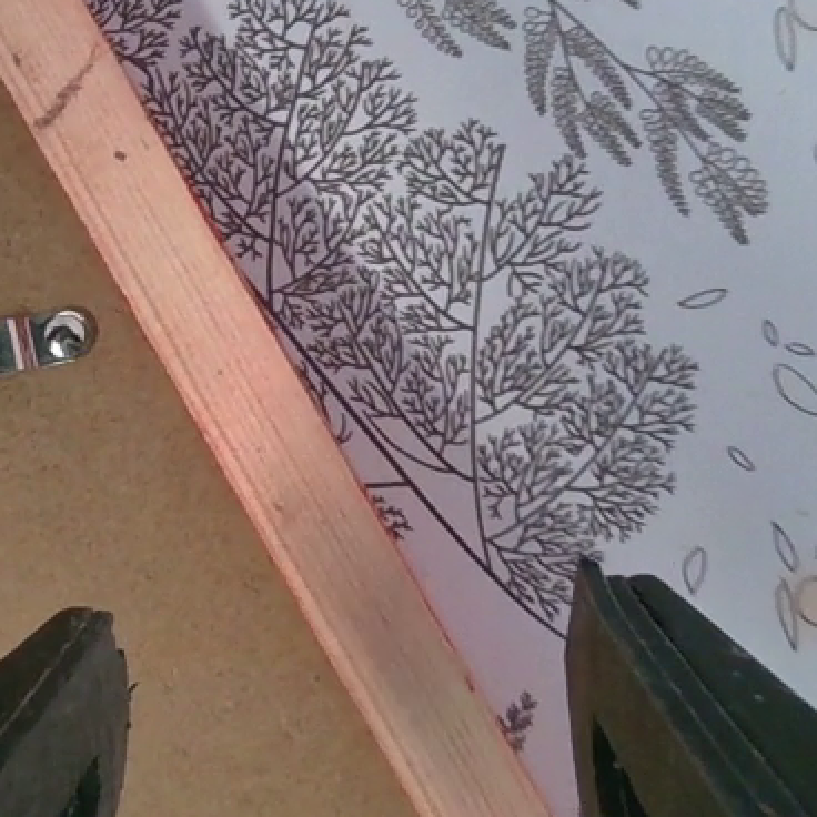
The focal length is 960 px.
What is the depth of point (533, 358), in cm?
14.9
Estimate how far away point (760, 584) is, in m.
0.145
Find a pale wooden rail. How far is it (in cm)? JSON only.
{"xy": [198, 314], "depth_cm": 13.0}
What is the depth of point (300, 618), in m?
0.135
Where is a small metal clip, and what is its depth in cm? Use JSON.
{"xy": [16, 345], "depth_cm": 13.7}
